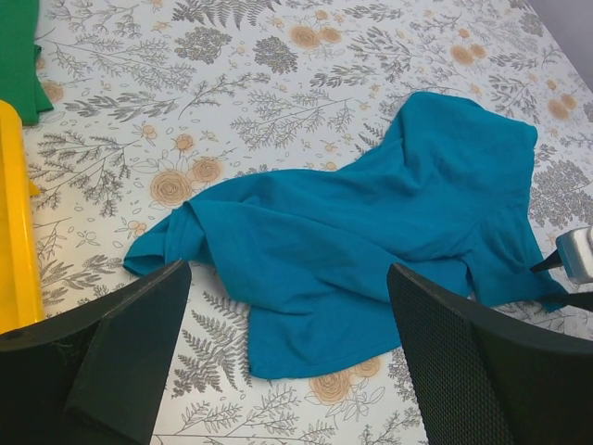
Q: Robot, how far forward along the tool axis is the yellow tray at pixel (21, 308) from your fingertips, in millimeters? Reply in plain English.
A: Still 26 mm.
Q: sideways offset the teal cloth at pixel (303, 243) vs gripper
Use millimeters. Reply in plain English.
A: 14 mm to the right, more or less.
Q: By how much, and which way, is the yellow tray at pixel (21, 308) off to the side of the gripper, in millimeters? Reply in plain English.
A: It comes to 175 mm to the left.
